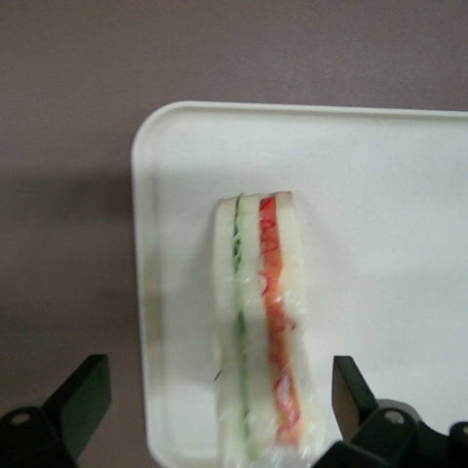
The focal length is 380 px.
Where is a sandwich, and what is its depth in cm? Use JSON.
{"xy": [262, 331], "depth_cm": 19.4}
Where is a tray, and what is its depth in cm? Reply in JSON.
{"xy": [445, 215], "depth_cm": 25.4}
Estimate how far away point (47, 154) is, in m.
0.232
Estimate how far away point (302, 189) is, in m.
0.244
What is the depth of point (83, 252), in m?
0.248
